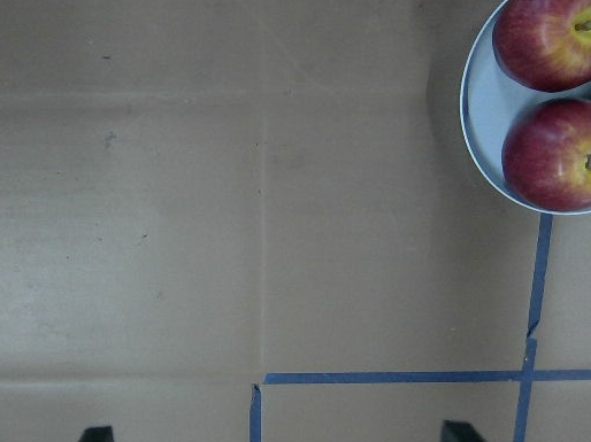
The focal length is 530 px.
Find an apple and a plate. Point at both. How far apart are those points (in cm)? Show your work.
Apple: at (552, 141), depth: about 35.9 cm
Plate: at (491, 98), depth: about 40.6 cm
Difference in the image plane: about 4.6 cm
Depth difference = 40.6 - 35.9 = 4.7 cm
Distance = sqrt(difference in the image plane^2 + depth difference^2) = sqrt(4.6^2 + 4.7^2) = 6.6 cm
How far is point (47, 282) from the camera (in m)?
0.447
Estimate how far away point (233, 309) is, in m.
0.452
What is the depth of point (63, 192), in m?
0.431
